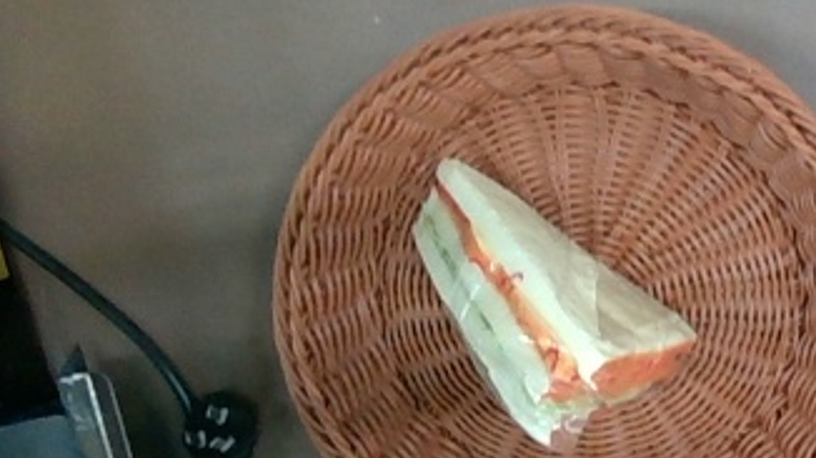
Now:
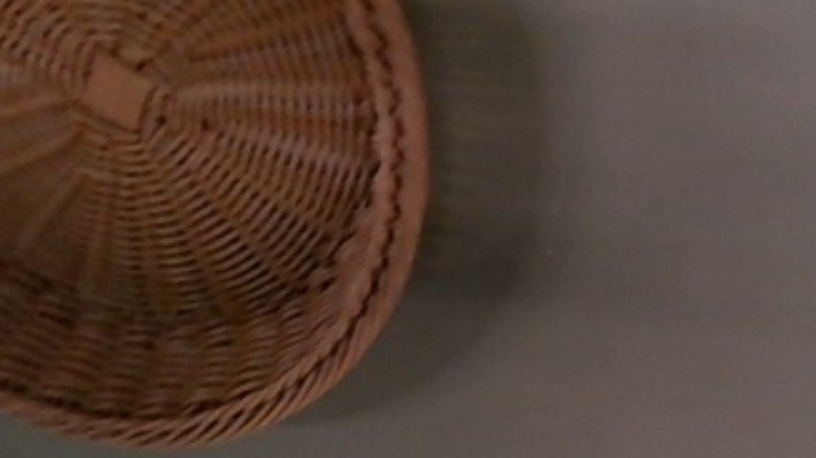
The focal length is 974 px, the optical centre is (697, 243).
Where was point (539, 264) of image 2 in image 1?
out of view
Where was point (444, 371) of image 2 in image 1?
out of view
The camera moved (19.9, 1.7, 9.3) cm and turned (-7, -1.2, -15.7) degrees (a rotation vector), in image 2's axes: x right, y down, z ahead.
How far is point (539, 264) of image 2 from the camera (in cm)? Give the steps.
Same point in image 1: out of view, so can't triangulate
Estimated depth ~ 42.0 cm
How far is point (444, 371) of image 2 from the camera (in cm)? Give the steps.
Same point in image 1: out of view, so can't triangulate
Estimated depth ~ 44.1 cm
